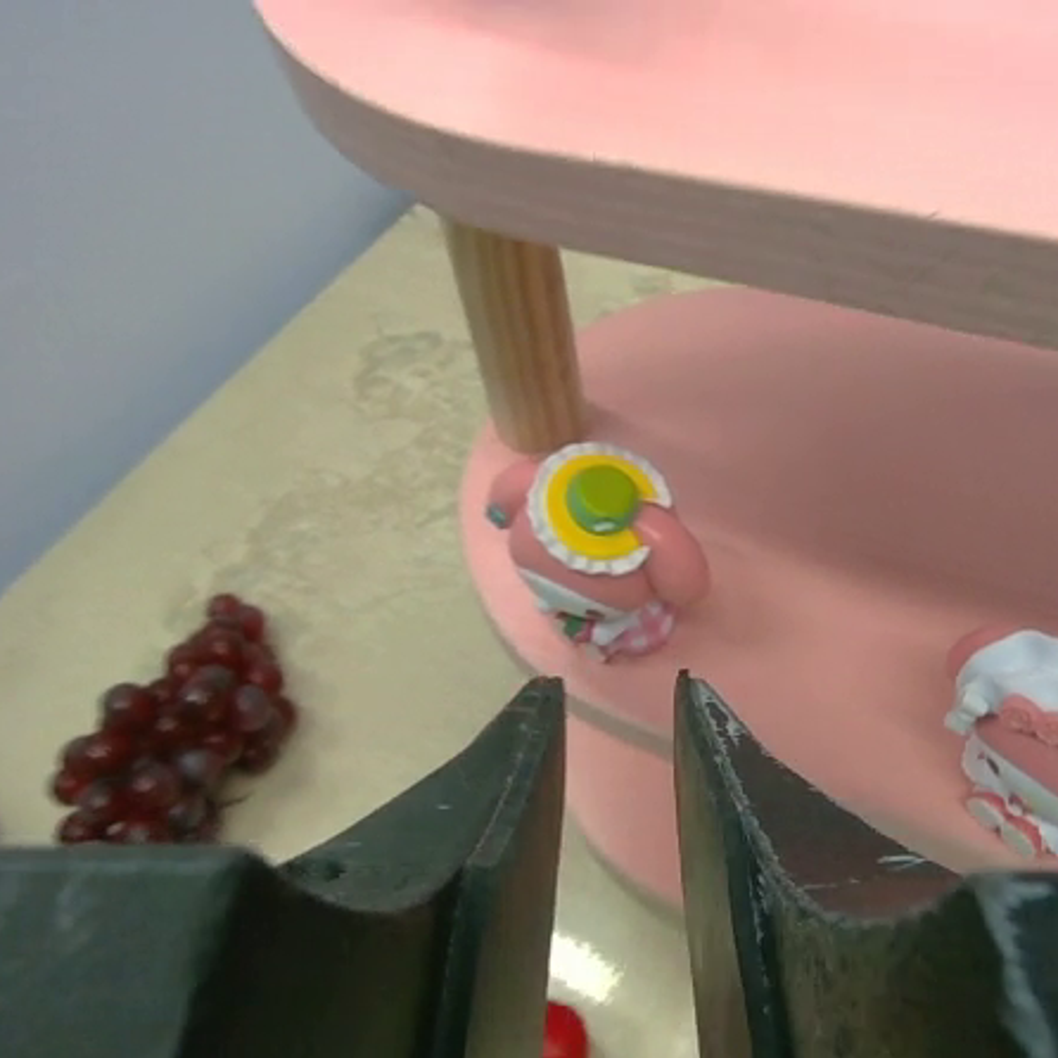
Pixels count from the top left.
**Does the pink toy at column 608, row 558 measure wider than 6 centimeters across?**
No.

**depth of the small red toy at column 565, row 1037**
33.5 centimeters.

